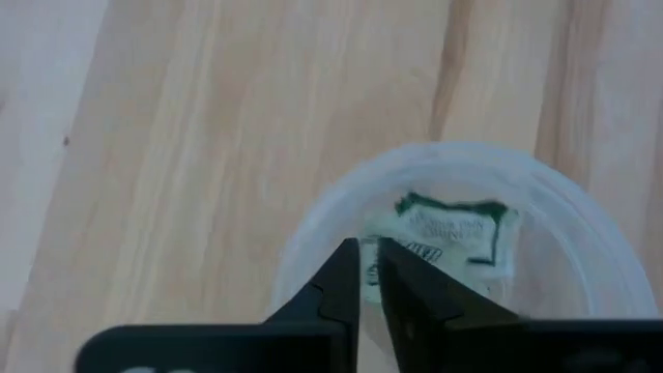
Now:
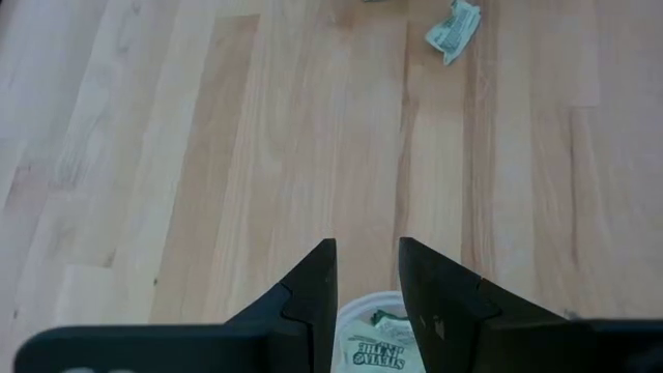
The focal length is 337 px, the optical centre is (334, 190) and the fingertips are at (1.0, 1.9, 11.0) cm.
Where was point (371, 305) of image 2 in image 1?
[398, 180]
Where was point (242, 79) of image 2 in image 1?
out of view
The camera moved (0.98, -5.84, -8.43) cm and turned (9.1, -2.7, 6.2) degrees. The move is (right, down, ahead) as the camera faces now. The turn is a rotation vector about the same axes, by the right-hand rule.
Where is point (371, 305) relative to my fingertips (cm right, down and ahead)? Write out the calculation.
In image 1: (398, 180)
Lens distortion: small
Without the rotation = (398, 180) rotated by (-9.1, 2.7, -6.2) degrees = (417, 226)
Parallax in y = 226 - 305 = -79 px
Pixels from centre = 226 - 190 = 36 px
Depth = (focal length × move down - pixels from centre × move ahead) / parallax = (337 × (-5.84) - 36 × (-8.43)) / (-79) = (-1968.08 - (-303.48)) / (-79) = -1664.6 / (-79) = 21.1 cm
Right of the camera = (x - centre x) × depth / focal length = (371 - 334) × 21.1 / 337 = 2.3 cm
Down from the camera = (y - centre y) × depth / focal length = (305 - 190) × 21.1 / 337 = 7.2 cm
From the fingertips = (right, down, depth) - fingertips = (2.3, 7.2, 21.1) - (1.0, 1.9, 11.0) = (1.3, 5.3, 10.1) cm
Would the fingertips close on that exact spot? no
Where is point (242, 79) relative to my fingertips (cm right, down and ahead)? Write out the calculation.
In image 1: out of view, so can't triangulate
Depth ≈ 30.7 cm
Right of the camera = (x - centre x) × depth / focal length = (242 - 334) × 30.7 / 337 = -8.4 cm
Down from the camera = (y - centre y) × depth / focal length = (79 - 190) × 30.7 / 337 = -10.1 cm
From the fingertips = (right, down, depth) - fingertips = (-8.4, -10.1, 30.7) - (1.0, 1.9, 11.0) = (-9.4, -12.0, 19.7) cm
Would the fingertips close on that exact spot? no
